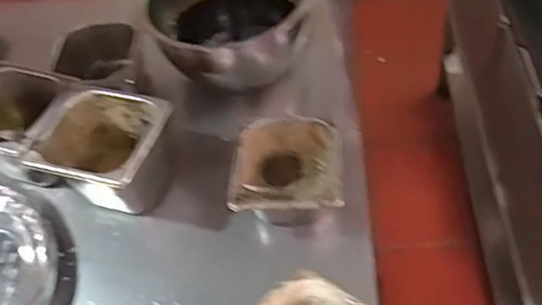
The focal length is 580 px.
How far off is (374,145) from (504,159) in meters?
1.146

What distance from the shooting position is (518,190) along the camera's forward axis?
42.83 inches

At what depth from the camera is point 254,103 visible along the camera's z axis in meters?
1.185

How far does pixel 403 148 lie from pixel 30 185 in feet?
4.842

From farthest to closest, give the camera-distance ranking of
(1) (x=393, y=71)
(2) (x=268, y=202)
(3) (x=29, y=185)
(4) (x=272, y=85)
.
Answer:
(1) (x=393, y=71) → (4) (x=272, y=85) → (3) (x=29, y=185) → (2) (x=268, y=202)

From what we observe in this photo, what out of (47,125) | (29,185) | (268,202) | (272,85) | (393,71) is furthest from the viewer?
(393,71)

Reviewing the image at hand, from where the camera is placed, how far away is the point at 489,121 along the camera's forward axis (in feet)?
4.150

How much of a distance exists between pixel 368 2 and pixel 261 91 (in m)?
1.164

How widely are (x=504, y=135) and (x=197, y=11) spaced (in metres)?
0.673

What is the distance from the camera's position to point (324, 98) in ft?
3.791

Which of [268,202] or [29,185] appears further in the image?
[29,185]

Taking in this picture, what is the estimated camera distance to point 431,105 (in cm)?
204.7

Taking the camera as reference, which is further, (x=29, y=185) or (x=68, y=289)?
(x=29, y=185)

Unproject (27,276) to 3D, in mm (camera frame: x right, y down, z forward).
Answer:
(-359, 187, 932)

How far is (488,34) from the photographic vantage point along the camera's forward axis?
1.262m

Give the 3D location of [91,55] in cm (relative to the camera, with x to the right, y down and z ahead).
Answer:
(-33.7, -18.5, 118.2)

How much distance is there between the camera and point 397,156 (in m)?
2.228

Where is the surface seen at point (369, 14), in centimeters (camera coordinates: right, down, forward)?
(37.7, -52.3, 219.2)

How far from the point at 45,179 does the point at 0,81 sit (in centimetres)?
17.7

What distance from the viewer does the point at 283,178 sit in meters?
1.036

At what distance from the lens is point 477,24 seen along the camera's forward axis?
136.1cm

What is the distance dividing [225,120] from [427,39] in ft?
3.646

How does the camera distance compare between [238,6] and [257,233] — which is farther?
[238,6]
